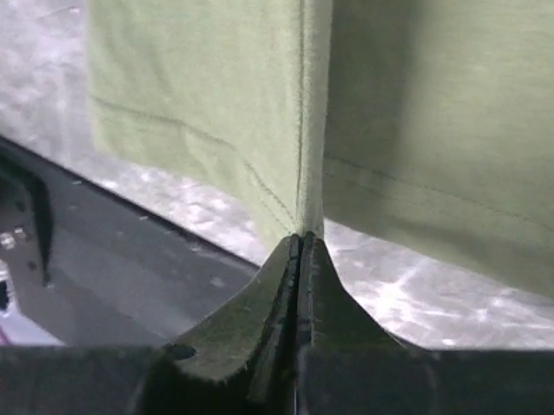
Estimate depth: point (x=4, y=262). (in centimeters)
The depth is 35.1 centimeters.
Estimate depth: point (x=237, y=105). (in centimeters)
The depth is 19.2 centimeters.
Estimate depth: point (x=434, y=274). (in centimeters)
The depth is 17.2 centimeters.
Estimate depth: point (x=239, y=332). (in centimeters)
The depth is 8.6 centimeters.
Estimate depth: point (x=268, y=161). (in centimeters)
The depth is 18.5 centimeters.
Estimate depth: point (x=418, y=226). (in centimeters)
The depth is 16.8 centimeters.
